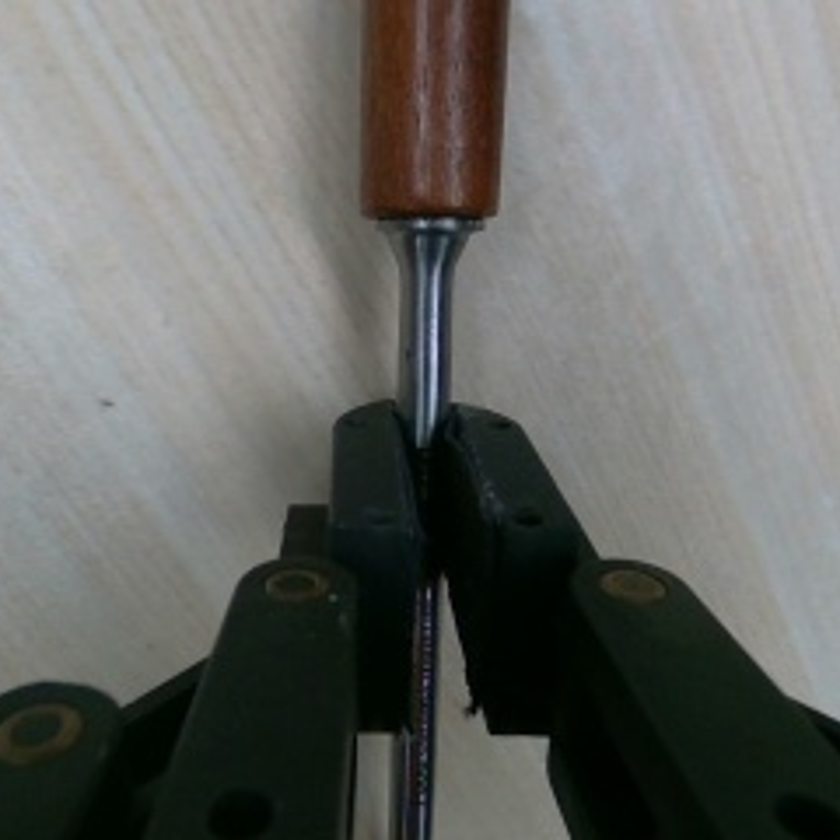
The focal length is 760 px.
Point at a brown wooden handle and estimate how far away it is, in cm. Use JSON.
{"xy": [435, 40], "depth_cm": 7.5}
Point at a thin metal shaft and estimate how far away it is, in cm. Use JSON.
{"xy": [425, 239], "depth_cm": 8.2}
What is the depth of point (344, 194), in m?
0.107
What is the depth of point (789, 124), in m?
0.114
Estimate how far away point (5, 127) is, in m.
0.099
